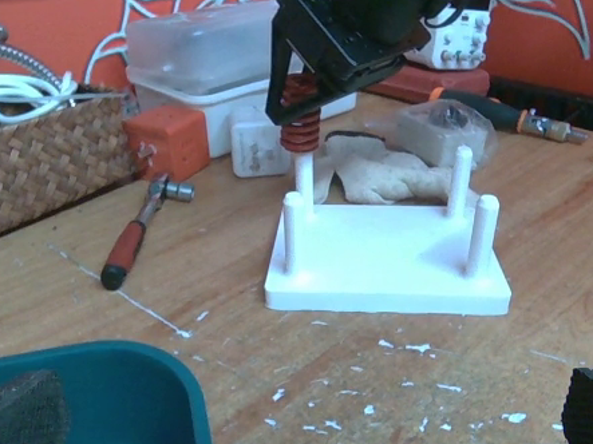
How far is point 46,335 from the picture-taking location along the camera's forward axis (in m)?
0.334

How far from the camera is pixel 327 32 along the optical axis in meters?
0.289

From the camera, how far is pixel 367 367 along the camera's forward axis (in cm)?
30.1

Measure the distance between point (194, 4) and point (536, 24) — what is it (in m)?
0.471

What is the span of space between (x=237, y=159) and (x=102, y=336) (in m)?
0.233

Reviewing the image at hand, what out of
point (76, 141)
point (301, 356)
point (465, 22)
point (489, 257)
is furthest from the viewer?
point (465, 22)

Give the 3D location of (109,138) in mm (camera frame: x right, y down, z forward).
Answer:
(-169, -76, 473)

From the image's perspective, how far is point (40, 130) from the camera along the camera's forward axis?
16.79 inches

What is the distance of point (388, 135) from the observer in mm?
585

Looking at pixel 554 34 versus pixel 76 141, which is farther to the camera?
pixel 554 34

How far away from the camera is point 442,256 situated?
1.208 feet

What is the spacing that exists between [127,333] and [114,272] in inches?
2.03

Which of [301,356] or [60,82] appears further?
[60,82]

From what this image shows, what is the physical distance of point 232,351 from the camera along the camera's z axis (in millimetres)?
316

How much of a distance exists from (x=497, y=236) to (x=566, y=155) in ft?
0.677

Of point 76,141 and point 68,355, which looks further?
point 76,141

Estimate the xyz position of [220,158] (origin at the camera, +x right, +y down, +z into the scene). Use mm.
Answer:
(-83, -69, 569)

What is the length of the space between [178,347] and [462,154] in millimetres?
240

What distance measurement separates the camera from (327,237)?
0.395m

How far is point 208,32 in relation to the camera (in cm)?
51.3

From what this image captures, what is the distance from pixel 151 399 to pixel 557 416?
20.2 cm

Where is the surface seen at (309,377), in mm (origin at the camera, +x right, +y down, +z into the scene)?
(8, 88, 295)

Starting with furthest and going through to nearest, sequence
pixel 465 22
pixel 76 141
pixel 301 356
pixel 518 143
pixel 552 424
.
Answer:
pixel 465 22
pixel 518 143
pixel 76 141
pixel 301 356
pixel 552 424
